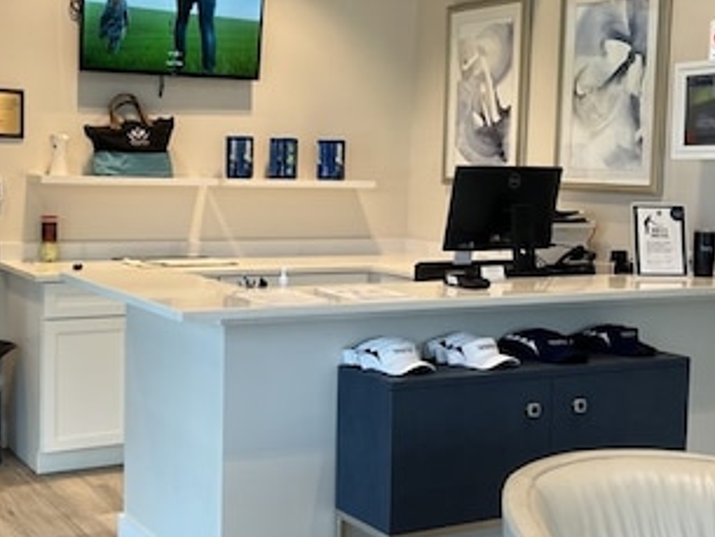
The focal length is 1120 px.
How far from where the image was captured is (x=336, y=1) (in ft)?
19.7

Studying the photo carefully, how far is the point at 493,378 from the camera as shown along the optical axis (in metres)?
3.40

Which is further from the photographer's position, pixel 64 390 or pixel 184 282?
pixel 64 390

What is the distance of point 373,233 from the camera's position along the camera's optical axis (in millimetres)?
6303

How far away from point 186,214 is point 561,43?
6.66ft

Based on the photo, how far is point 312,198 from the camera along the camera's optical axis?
6067 mm

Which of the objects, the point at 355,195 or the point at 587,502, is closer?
the point at 587,502

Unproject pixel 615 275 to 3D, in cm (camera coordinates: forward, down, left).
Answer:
(463, 3, -105)

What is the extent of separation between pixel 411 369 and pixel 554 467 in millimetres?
861

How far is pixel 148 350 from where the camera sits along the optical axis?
12.1 ft

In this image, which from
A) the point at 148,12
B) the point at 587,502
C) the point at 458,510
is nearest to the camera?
the point at 587,502

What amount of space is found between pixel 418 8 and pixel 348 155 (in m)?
0.93

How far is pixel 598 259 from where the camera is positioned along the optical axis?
5227 mm

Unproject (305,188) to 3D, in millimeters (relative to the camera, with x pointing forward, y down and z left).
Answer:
(5979, -428, 279)

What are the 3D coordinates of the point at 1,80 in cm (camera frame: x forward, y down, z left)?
(507, -87, 165)

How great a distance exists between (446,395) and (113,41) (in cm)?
281

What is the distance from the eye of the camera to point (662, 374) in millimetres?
3738

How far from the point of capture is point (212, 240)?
5.77 metres

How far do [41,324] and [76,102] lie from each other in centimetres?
116

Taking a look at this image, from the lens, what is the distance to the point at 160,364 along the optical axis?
11.8 ft

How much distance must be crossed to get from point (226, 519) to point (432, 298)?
0.93 m

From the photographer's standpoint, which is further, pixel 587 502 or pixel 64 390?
pixel 64 390

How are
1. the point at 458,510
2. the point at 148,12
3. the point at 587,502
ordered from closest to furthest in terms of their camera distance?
the point at 587,502 < the point at 458,510 < the point at 148,12
